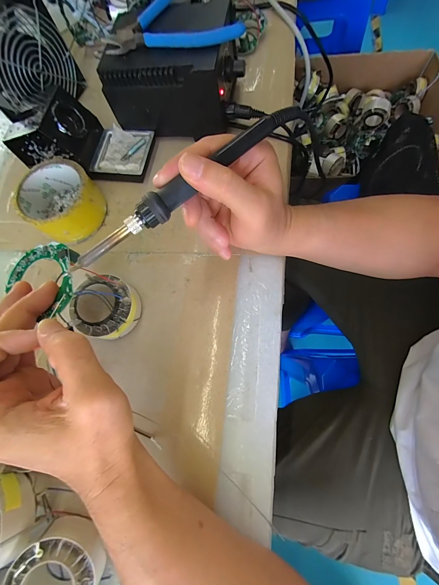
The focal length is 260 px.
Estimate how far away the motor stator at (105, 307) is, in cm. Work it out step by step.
Edge pixels: (69, 307), (142, 307)
Real size across the line of sight ≈ 7.6 cm
Size in pixels = 142 - 69 = 73 px
Depth = focal length · real size / size in pixels = 260 · 7.6 / 73 = 27.1 cm
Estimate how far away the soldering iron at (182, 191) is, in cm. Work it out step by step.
Edge pixels: (75, 262), (317, 138)
Real size across the line of sight ≈ 19.5 cm
Size in pixels = √((317 - 75)² + (262 - 138)²) = 272 px
Depth = focal length · real size / size in pixels = 260 · 19.5 / 272 = 18.6 cm
